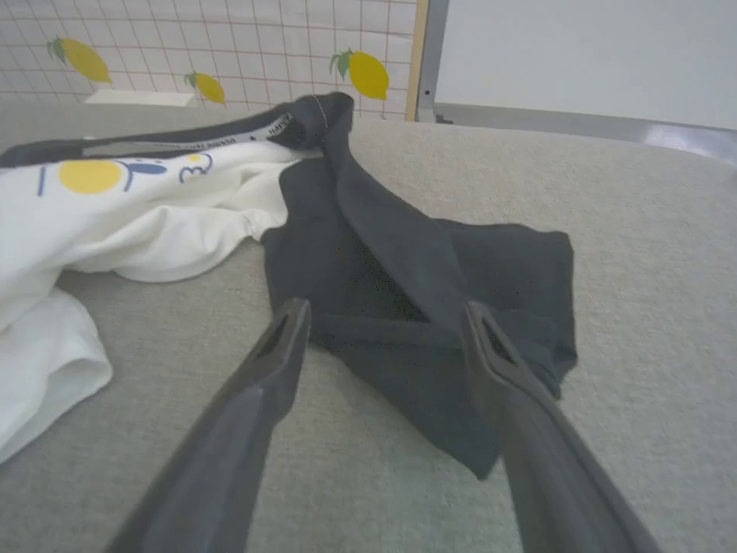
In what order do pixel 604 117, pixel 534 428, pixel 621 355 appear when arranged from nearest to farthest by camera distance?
1. pixel 534 428
2. pixel 621 355
3. pixel 604 117

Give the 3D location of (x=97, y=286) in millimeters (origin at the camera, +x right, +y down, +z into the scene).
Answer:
(-131, 5, 180)

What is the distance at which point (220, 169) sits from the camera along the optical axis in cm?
20.3

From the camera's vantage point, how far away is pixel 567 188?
0.262 metres

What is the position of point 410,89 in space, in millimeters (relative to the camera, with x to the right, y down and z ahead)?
(79, -356, 714)

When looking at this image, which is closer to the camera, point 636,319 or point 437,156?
point 636,319

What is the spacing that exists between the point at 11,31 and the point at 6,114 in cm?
65.0

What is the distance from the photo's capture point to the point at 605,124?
908mm

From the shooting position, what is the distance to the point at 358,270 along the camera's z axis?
188 mm

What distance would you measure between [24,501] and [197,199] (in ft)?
0.467

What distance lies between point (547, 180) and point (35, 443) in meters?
0.315

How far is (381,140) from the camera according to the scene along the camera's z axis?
29.1 centimetres

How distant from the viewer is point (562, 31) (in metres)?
0.766

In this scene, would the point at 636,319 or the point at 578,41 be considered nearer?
the point at 636,319

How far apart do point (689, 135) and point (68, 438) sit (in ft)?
4.170

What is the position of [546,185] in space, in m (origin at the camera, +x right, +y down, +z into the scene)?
(0.125, -0.064, 0.263)

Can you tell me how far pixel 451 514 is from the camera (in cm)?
13.2

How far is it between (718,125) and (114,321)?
49.90 inches

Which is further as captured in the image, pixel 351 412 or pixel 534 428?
pixel 351 412

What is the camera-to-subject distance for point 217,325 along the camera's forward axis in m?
0.172

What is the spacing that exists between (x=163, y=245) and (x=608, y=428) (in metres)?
0.211

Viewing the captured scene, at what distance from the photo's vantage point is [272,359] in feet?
0.278

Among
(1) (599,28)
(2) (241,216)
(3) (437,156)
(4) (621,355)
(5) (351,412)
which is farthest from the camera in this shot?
(1) (599,28)
